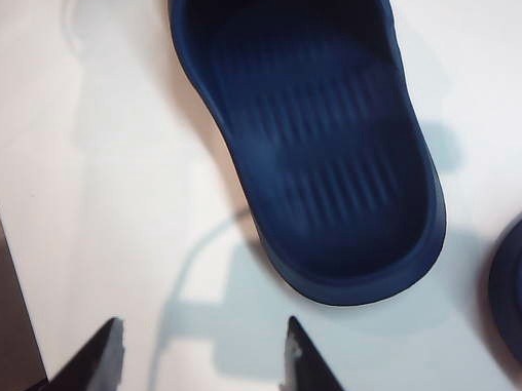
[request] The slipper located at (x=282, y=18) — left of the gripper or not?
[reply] No.
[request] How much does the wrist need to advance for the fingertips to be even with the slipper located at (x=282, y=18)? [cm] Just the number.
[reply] 18.9
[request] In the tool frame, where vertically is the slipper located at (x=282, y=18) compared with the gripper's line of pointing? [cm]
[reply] up 0.9
